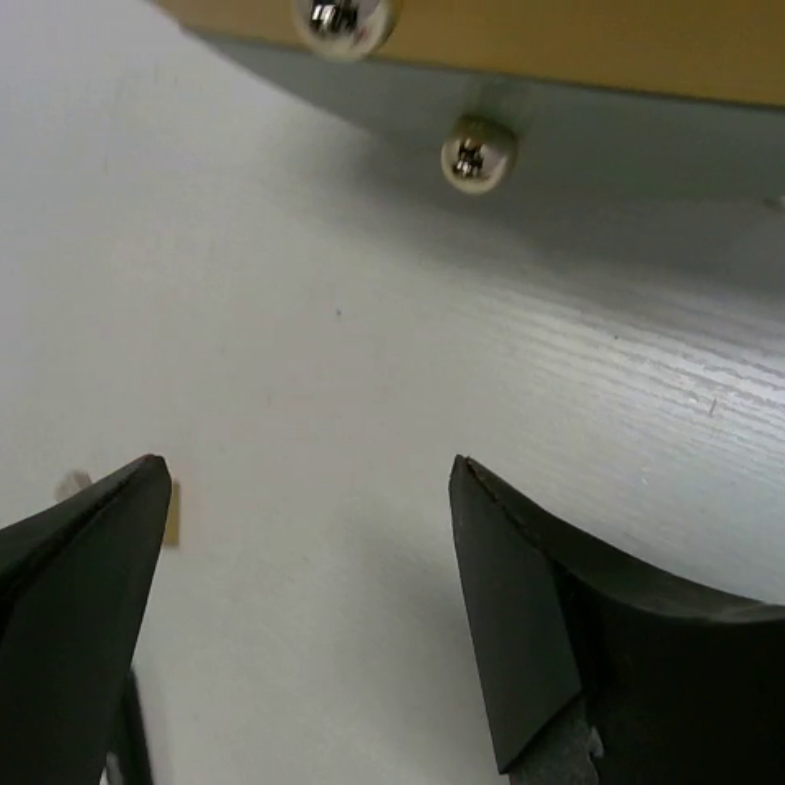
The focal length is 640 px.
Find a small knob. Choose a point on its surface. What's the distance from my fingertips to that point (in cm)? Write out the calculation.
Where the fingertips would meet: at (308, 473), depth ≈ 14.9 cm
Small knob: at (344, 31), depth ≈ 12.7 cm
Forward = object depth − fingertip depth = 12.7 − 14.9 = -2.2 cm
Right of the fingertips ≈ 0.8 cm
Down from the fingertips ≈ -9.0 cm
Total distance = √(forward² + right² + down²) = √((-2.2)² + 0.8² + (-9.0)²) = 9.3 cm
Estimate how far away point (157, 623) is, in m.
0.331
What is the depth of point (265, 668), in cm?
29.1
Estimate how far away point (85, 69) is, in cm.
41.9
